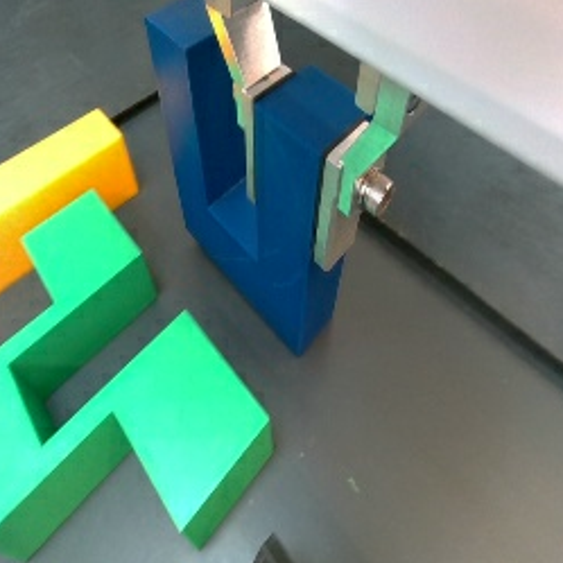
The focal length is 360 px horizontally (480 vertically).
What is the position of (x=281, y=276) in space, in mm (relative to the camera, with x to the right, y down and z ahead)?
(0, -2, 169)

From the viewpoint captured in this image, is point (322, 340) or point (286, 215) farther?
point (322, 340)

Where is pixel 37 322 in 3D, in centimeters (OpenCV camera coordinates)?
(-12.0, 1.5, 17.1)

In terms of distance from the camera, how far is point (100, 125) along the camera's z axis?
0.786 feet

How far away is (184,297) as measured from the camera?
21.4cm

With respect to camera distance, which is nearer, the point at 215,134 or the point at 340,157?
the point at 340,157

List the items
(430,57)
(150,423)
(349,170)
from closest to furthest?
1. (430,57)
2. (349,170)
3. (150,423)

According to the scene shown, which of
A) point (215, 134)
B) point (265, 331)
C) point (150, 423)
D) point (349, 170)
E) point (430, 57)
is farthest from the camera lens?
point (265, 331)

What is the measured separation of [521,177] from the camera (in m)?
0.189

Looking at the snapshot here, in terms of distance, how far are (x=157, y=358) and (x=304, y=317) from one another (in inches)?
2.75

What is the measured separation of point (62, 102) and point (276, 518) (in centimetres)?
28.4

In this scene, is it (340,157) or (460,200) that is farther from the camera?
(460,200)

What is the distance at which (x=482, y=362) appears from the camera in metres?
0.188

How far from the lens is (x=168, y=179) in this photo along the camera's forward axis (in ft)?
0.882

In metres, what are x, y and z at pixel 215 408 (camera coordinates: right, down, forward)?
(-0.028, 0.040, 0.148)

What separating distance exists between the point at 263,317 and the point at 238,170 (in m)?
0.065

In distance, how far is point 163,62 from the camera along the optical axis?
162 millimetres

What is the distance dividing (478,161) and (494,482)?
12.6 centimetres

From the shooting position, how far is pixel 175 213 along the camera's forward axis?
250mm

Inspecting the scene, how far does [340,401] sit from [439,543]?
0.061 m

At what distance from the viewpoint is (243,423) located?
5.68 inches

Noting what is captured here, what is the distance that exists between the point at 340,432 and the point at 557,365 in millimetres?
117

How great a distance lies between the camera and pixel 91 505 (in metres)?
0.158
